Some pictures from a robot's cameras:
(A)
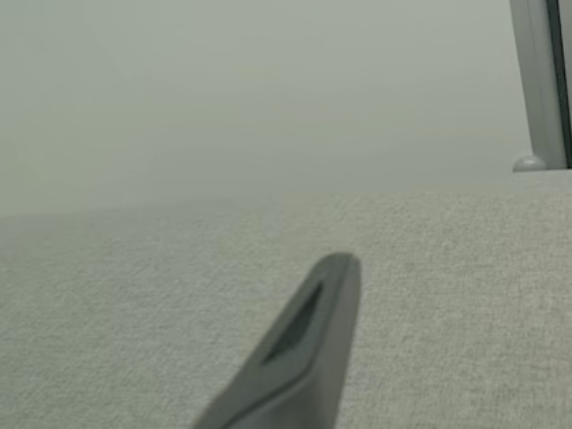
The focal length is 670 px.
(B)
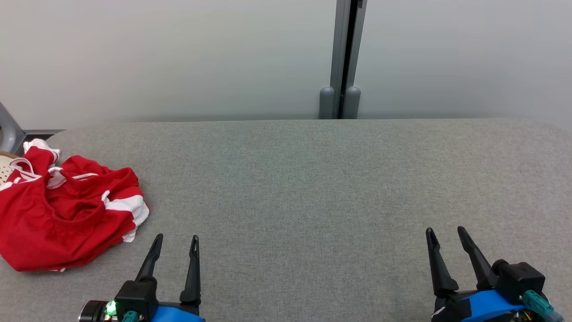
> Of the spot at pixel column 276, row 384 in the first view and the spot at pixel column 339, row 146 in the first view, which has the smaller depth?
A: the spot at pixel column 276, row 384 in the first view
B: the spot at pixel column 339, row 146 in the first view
A
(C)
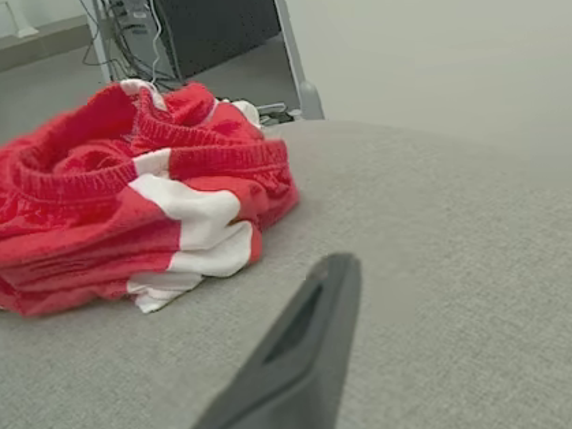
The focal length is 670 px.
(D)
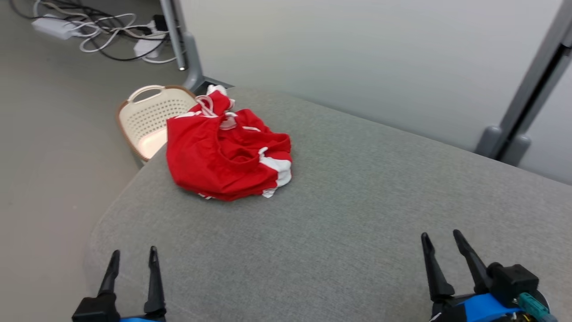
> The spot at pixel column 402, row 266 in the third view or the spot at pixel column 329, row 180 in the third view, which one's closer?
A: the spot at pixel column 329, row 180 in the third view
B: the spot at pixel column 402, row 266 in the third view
B
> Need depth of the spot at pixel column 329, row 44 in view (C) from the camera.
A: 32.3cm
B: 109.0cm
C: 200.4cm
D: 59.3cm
B
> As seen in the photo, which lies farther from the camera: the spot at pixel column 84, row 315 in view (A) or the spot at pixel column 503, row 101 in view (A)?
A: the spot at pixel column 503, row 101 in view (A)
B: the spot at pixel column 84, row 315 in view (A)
A
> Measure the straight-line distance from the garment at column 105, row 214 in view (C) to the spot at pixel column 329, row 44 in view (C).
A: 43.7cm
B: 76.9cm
B
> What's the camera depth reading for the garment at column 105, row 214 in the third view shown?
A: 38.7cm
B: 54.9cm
A
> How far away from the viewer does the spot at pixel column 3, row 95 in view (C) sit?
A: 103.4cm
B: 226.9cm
B
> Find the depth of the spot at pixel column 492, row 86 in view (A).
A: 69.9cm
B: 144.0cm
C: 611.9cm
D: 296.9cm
A
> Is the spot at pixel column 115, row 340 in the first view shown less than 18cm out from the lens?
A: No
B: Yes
A
